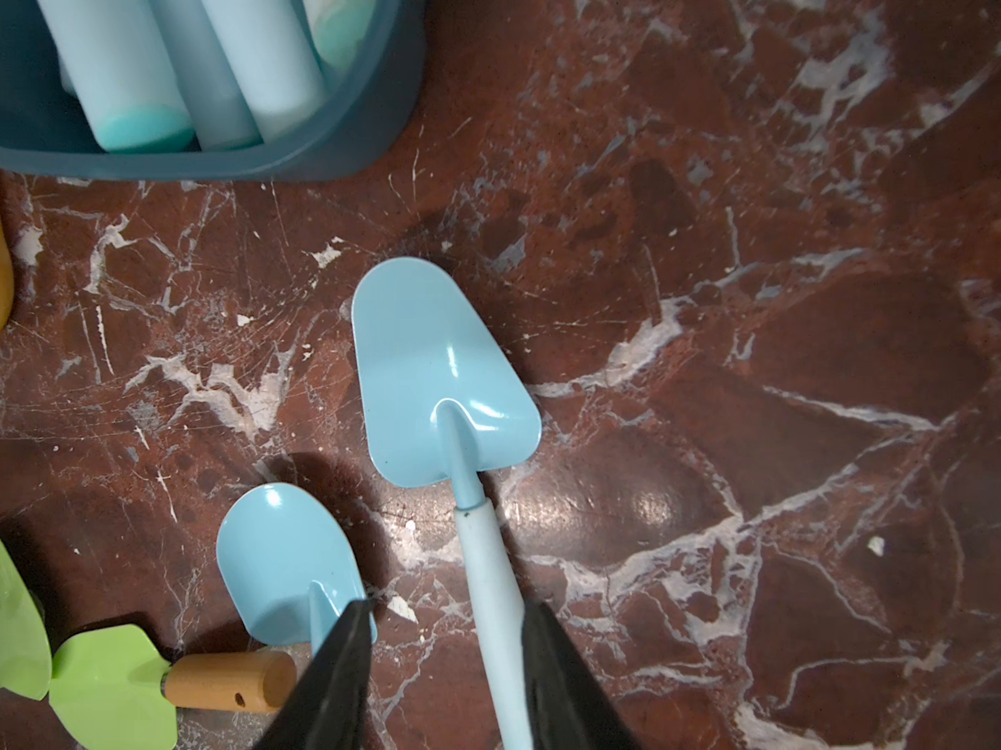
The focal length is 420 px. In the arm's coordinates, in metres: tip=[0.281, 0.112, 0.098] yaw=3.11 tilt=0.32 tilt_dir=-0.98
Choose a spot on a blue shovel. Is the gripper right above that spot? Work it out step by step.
Blue shovel: pixel (441, 362)
Where the gripper would land: (487, 460)
Error right in the picture: about -0.019 m
Error up in the picture: about 0.040 m
Picture right, in the arm's axes = (cos(yaw), sin(yaw)) = (cos(3.11), sin(3.11)) = (-1.000, 0.032)
Picture up, in the arm's axes = (-sin(yaw), cos(yaw)) = (-0.032, -1.000)
Move = error right * picture right + error up * picture up = -0.019 * (-1.000, 0.032) + 0.040 * (-0.032, -1.000) = (0.018, -0.041) m
New position = tip + move = (0.281, 0.112) + (0.018, -0.041) = (0.299, 0.071) m
Distance to move = sqrt(0.018^2 + (-0.041)^2) = 0.045 m
Lined up (within 0.02 m)? 0.045 >= 0.02, so no
